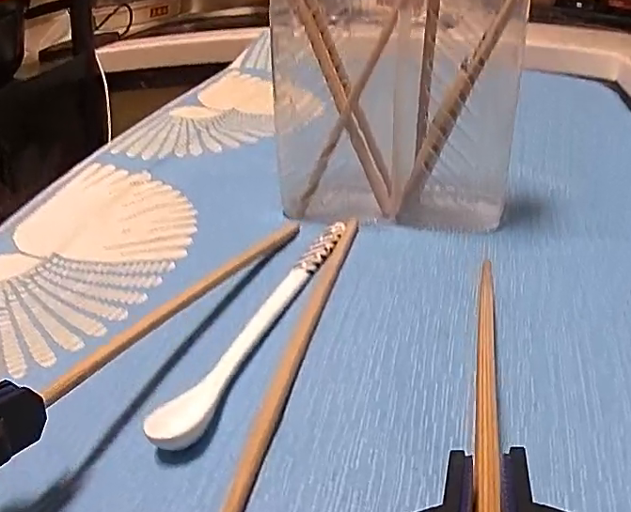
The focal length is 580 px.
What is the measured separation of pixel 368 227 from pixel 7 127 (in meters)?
0.674

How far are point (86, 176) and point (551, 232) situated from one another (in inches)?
14.04

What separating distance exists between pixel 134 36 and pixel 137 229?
0.930m

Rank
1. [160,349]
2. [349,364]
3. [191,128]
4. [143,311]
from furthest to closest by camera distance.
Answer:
[191,128], [143,311], [160,349], [349,364]

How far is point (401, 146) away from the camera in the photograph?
1.104 ft

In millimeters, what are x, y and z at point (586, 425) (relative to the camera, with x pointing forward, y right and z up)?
(195, 101, -64)

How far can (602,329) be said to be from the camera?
24.5 centimetres

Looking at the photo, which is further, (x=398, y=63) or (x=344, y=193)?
(x=344, y=193)

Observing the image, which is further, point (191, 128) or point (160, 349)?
point (191, 128)

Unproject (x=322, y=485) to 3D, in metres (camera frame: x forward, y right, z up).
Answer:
(0.185, 0.000, -0.076)

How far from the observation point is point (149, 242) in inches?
14.12

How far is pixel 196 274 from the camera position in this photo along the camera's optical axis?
0.319m

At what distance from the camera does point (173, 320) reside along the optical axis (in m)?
0.284

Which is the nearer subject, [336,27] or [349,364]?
[349,364]

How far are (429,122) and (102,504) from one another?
0.845ft

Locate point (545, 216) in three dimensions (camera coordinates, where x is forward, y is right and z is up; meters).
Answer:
(0.350, 0.146, 0.027)

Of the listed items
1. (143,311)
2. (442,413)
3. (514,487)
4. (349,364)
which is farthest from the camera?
(143,311)

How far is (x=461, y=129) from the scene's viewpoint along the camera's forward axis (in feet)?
1.054

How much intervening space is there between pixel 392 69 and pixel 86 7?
28.51 inches

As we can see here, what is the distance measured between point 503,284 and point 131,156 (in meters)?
0.342

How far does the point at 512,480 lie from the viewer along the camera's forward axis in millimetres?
101

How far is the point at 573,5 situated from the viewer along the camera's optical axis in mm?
997

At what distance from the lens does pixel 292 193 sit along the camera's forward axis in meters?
0.371
